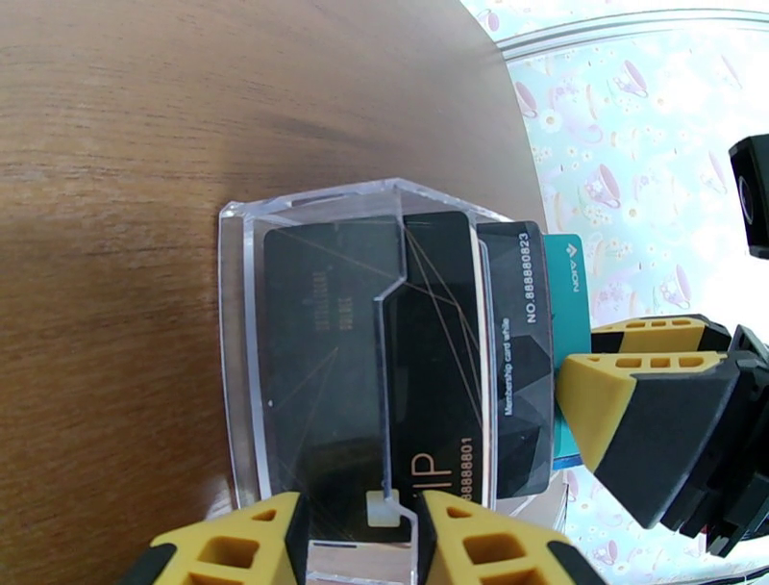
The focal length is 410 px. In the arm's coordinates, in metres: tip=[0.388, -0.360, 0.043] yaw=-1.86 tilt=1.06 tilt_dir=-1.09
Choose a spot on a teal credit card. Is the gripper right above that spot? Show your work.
Teal credit card: pixel (567, 277)
Going straight down, the gripper lands at: (374, 501)
Gap right in the image ≈ 0.067 m
Gap up in the image ≈ 0.064 m
Image right, in the arm's axes = (cos(yaw), sin(yaw)) = (cos(-1.86), sin(-1.86)) = (-0.285, -0.958)
Image up, in the arm's axes = (-sin(yaw), cos(yaw)) = (0.958, -0.285)
Move = gap right × image right + gap up × image up = 0.067 × (-0.285, -0.958) + 0.064 × (0.958, -0.285) = (0.042, -0.082) m
Target = tip + move = (0.388, -0.360) + (0.042, -0.082) = (0.430, -0.442) m
Distance to move = √(0.042² + (-0.082)²) = 0.092 m
Lined up (within 0.02 m)? 0.092 ≥ 0.02, so no
